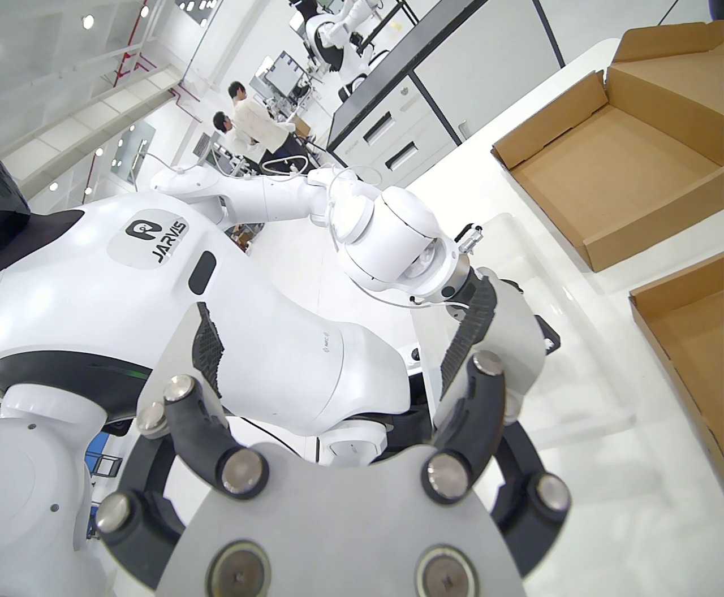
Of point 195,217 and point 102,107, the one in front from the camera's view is point 195,217.
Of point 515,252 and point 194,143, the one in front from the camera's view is point 515,252.
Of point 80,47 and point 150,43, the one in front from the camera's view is point 80,47.
